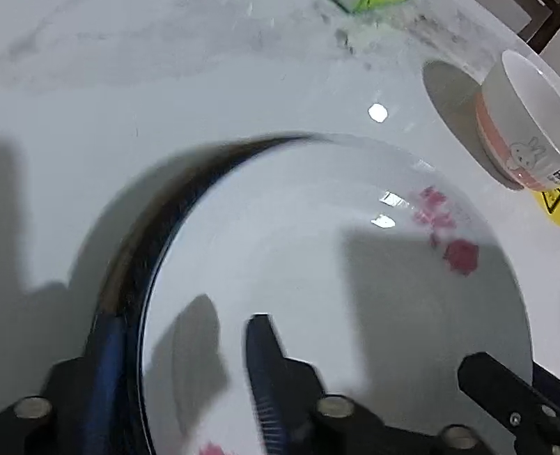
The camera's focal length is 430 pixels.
Question: Which is closest to the camera between pixel x=317, y=226 and pixel x=30, y=272?
Answer: Pixel x=30, y=272

Question: Looking at this photo, would you say pixel x=297, y=405 is nearer to the camera than pixel x=440, y=399?
Answer: Yes

Question: Could you estimate how far pixel x=29, y=1 is from the camera? A rough figure will do.
Answer: Approximately 8 inches

Question: Let me know the depth of pixel x=51, y=210. A rough figure will do.
Answer: Approximately 6 inches

Question: please estimate depth for pixel x=42, y=96
A rough figure will do.
Answer: Approximately 7 inches

Question: How long would a straight line from pixel x=317, y=226 to pixel x=51, y=210 be? A rough figure will do.
Answer: Approximately 4 inches

